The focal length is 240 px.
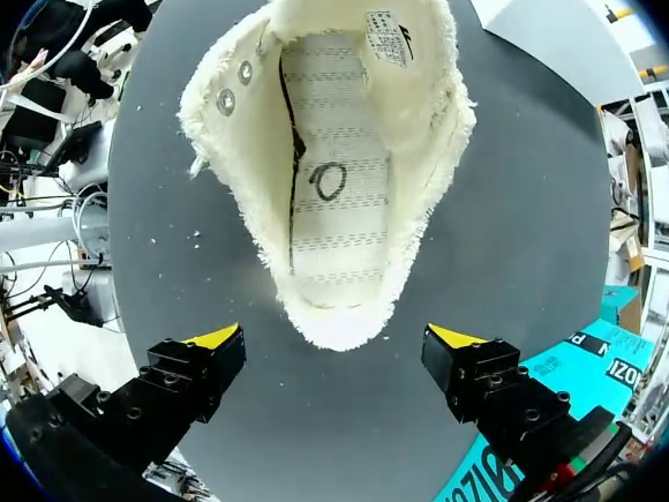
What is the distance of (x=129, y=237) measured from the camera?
0.499ft

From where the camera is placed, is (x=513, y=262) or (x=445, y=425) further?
(x=445, y=425)

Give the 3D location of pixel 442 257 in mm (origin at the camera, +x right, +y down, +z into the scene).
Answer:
(83, 6, 175)

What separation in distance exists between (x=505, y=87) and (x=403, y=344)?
0.270 m

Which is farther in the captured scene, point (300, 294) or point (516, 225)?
point (516, 225)

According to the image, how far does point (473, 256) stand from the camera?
17.7cm

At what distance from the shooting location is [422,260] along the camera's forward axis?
0.568 feet

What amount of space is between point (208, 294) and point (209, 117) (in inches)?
5.44

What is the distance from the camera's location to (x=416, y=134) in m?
0.084

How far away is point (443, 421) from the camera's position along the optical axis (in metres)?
0.204

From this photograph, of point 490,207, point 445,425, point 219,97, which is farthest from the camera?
point 445,425

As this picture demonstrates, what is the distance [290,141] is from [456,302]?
175 mm

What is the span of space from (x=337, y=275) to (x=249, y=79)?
4.87 inches

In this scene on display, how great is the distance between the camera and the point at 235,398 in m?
0.180

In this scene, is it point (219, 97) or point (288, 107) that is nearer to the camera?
point (219, 97)

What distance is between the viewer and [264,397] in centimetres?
18.1

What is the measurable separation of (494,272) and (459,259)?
0.043 meters

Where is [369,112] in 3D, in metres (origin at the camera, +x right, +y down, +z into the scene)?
(0.024, -0.094, 0.146)

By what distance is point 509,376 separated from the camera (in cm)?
5.9

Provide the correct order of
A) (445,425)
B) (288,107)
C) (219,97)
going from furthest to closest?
1. (445,425)
2. (288,107)
3. (219,97)

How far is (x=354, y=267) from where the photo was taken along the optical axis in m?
0.158

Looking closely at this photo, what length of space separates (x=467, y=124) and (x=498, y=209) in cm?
14.8

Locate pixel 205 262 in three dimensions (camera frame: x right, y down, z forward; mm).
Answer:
(-94, 9, 161)
